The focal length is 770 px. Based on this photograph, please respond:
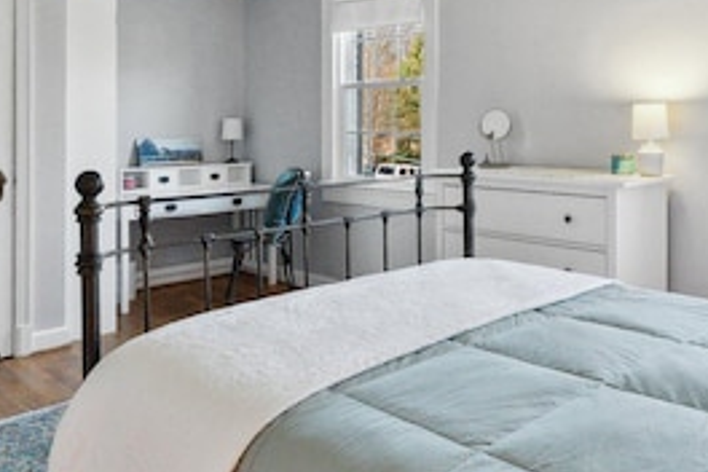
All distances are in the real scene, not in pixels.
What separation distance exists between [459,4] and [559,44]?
75cm

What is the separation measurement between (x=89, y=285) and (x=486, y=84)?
2808 millimetres

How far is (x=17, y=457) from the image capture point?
9.62 ft

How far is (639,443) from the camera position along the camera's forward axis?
3.74ft

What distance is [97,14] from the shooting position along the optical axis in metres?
4.29

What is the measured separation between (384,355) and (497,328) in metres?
0.33

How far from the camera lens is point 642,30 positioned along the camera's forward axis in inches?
135

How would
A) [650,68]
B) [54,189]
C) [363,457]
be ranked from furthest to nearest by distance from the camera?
[54,189]
[650,68]
[363,457]

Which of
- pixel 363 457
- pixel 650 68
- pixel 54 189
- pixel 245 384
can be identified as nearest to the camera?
pixel 363 457

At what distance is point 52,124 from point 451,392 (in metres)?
3.31

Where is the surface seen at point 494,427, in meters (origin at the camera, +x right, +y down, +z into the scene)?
(0.23, 0.30, 1.24)

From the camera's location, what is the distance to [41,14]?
156 inches

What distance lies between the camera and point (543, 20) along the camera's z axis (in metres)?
3.87

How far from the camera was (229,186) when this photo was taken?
5.86 metres

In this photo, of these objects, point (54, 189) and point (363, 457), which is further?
point (54, 189)

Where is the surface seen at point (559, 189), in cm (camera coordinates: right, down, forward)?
(91, -21, 335)

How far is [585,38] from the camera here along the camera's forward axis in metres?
3.69

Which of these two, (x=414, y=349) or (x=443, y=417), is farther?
(x=414, y=349)

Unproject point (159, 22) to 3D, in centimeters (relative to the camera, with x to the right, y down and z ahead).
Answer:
(-137, -155, 557)

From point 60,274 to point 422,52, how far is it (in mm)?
2372

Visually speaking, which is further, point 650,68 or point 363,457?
point 650,68

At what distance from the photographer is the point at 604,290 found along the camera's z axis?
2067 millimetres

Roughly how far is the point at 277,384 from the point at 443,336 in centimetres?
43
